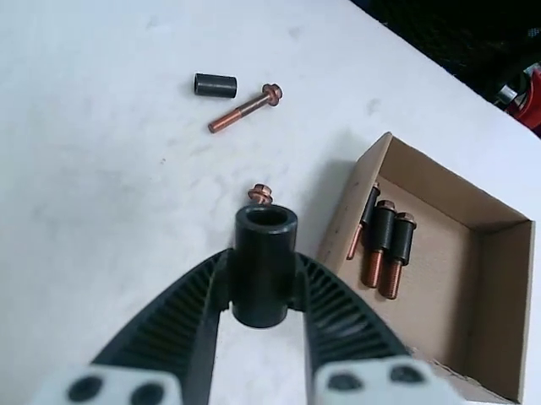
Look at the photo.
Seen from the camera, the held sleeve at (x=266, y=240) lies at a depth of 12cm.
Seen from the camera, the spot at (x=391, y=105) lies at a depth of 42cm.
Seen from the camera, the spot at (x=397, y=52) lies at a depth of 46cm.
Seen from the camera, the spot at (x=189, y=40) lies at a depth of 37cm.
